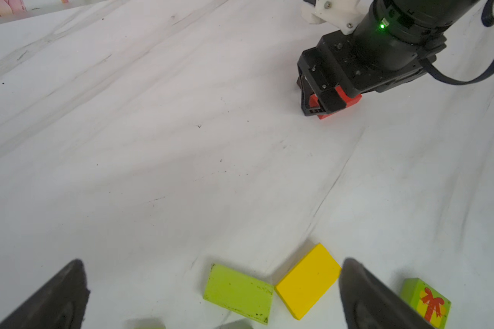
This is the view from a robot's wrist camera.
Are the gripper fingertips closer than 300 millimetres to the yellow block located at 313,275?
yep
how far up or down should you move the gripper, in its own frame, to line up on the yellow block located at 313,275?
down: 137 millimetres
